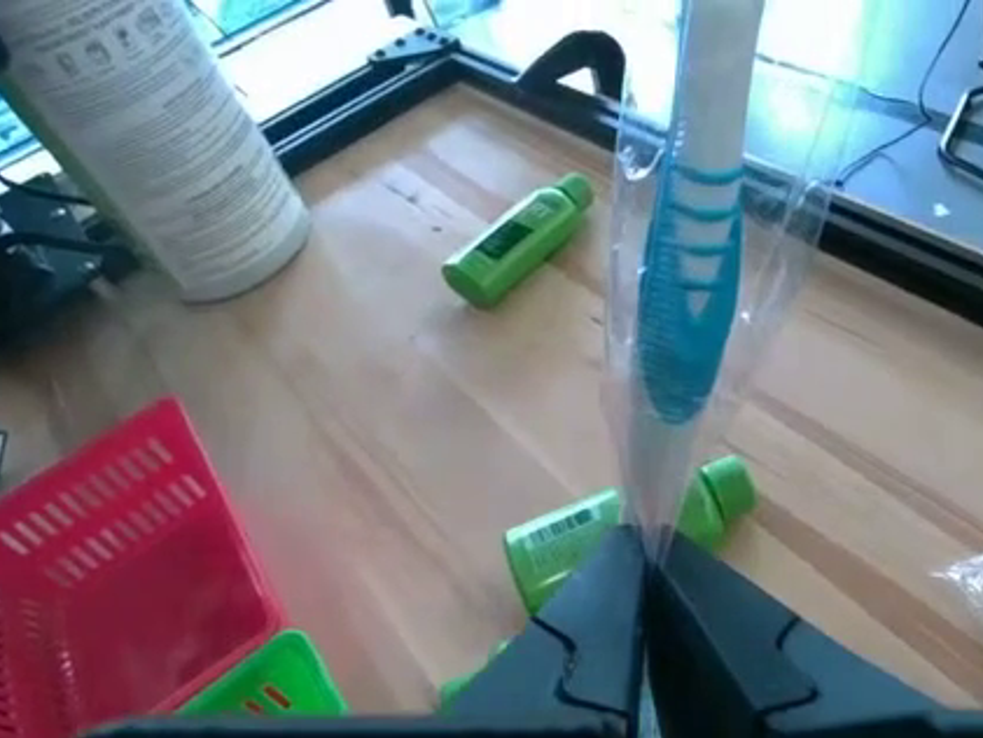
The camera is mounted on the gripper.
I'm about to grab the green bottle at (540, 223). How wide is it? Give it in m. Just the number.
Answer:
0.035
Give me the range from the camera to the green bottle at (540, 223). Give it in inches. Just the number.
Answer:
16.6
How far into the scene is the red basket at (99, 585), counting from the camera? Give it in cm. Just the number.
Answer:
35.2
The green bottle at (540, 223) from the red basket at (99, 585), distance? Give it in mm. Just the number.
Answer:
285
